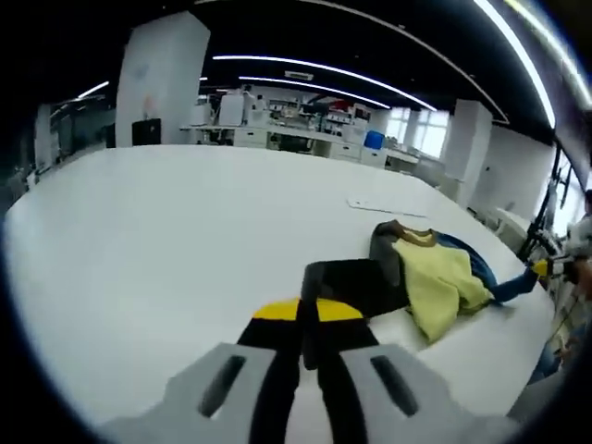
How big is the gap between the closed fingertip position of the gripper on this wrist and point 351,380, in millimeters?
81

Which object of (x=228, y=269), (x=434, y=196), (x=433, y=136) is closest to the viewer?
(x=228, y=269)

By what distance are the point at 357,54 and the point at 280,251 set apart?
15.419 feet

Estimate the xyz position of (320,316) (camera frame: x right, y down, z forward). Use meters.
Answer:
(0.008, 0.050, 0.091)

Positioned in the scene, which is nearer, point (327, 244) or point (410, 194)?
point (327, 244)

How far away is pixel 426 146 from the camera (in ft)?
14.979

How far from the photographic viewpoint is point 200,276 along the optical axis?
0.709 feet

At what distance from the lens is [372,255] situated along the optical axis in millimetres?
310

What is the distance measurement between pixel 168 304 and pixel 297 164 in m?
0.723

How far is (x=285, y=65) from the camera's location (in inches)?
161.32

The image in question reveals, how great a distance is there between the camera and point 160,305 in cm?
15.9

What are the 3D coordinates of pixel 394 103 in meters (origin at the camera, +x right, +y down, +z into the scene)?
(3.148, -4.034, 5.443)

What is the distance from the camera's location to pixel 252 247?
0.290m

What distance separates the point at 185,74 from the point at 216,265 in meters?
3.013

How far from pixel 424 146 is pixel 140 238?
20.315ft

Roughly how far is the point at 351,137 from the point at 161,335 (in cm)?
261.6

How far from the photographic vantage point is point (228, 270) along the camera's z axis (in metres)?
0.237

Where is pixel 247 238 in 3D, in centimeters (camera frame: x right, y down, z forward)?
(-9.3, 3.2, 30.7)

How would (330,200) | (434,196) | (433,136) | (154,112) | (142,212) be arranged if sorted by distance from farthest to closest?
1. (433,136)
2. (154,112)
3. (434,196)
4. (330,200)
5. (142,212)

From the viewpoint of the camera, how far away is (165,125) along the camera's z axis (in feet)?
5.645

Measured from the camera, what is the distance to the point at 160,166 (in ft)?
1.835

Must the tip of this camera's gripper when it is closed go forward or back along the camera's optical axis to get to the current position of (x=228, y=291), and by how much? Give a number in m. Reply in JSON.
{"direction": "forward", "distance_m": 0.082}

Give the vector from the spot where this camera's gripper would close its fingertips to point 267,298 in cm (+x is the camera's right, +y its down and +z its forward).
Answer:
(-4.0, 4.3, 8.8)

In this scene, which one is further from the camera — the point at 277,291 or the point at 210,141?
the point at 210,141

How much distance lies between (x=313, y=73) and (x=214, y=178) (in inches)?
231.87

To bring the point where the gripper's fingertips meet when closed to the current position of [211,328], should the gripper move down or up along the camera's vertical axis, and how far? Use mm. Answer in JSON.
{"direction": "down", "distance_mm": 62}

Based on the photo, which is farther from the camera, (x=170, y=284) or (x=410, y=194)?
(x=410, y=194)
